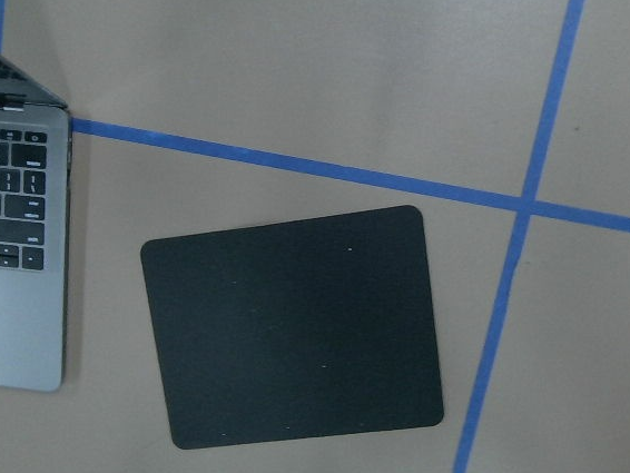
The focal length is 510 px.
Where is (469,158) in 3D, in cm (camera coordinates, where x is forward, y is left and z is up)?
(35.4, -10.7, 5.4)

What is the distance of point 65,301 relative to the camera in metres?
0.387

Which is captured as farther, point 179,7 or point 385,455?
point 385,455

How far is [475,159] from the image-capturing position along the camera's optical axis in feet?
1.159

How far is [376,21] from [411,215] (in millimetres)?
134

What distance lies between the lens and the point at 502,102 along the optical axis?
347 millimetres

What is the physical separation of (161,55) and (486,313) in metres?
0.294

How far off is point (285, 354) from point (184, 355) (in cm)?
7.7

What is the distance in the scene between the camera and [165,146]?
372mm

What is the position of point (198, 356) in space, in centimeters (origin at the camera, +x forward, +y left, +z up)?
(38.8, 8.8, -9.1)

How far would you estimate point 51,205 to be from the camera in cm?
37.6

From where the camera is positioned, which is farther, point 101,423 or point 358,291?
point 101,423

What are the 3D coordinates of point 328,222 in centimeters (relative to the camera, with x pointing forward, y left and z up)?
(36.7, -1.0, 1.0)

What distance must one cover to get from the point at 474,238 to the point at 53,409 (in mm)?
348

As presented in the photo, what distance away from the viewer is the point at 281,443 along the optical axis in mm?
392

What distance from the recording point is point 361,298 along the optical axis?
1.218 ft

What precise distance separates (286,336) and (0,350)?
0.722ft

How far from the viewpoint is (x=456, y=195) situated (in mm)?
357

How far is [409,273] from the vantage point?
14.41 inches

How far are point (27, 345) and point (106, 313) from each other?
0.065m
